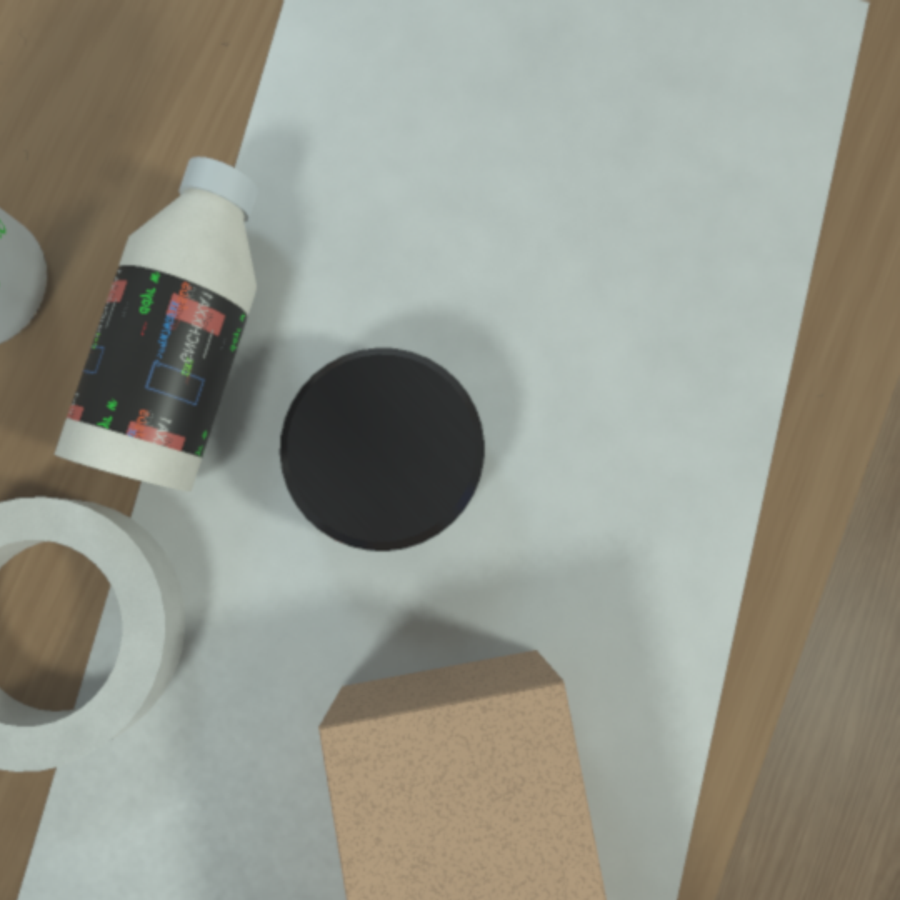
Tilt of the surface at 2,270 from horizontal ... 90 deg
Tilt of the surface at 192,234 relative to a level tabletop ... 31 deg
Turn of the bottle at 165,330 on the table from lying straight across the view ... 74 deg
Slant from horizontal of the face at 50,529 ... 0 deg
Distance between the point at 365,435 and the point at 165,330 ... 9 cm
